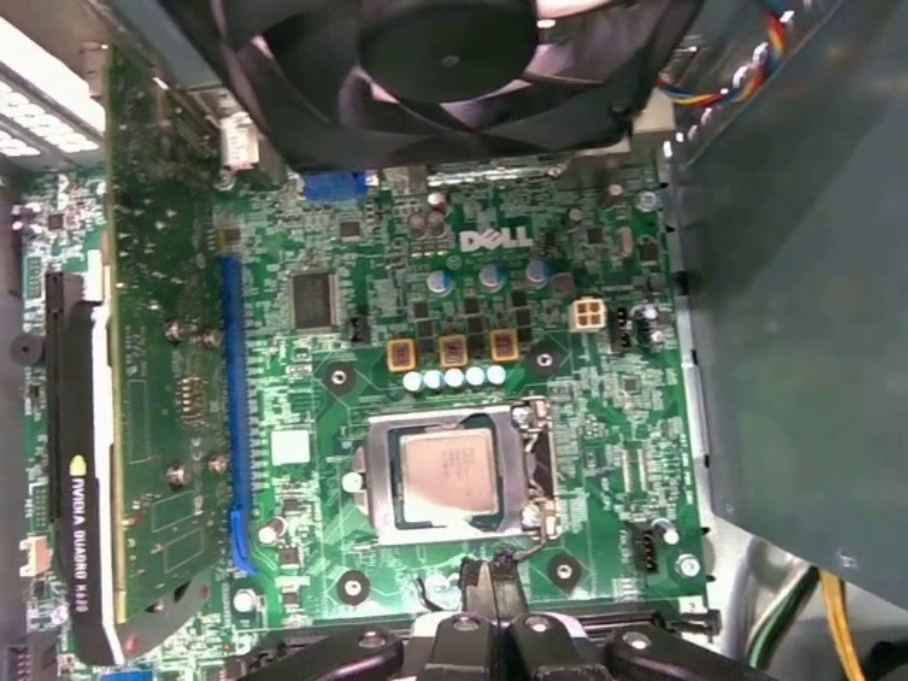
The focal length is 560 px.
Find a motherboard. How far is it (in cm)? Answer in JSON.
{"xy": [379, 376], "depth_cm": 20.6}
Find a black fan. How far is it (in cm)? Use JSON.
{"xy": [329, 107], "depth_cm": 14.0}
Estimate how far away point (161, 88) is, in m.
0.167
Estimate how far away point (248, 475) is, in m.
0.201
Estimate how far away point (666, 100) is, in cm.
18.0
